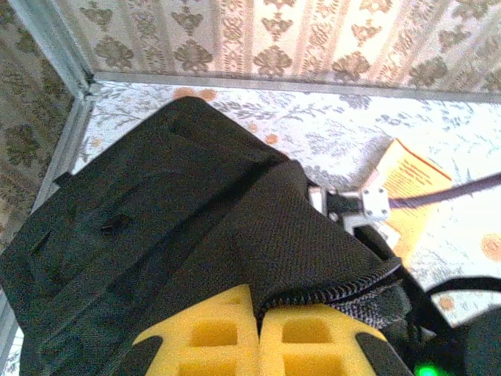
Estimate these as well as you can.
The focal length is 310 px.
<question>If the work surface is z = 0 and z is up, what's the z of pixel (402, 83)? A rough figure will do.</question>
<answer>It's 0 inches up.</answer>
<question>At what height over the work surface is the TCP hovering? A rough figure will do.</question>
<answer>The drop is 12 inches.</answer>
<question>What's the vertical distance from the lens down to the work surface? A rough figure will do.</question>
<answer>It's 16 inches up.</answer>
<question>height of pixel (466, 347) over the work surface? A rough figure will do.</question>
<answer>Its height is 11 inches.</answer>
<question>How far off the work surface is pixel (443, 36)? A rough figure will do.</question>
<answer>Its height is 4 inches.</answer>
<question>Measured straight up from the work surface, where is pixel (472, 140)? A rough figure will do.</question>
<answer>It's 0 inches up.</answer>
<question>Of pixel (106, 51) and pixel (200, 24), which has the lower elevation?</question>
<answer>Pixel (106, 51) is lower.</answer>
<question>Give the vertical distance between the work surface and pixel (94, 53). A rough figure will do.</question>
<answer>It's 1 inch up.</answer>
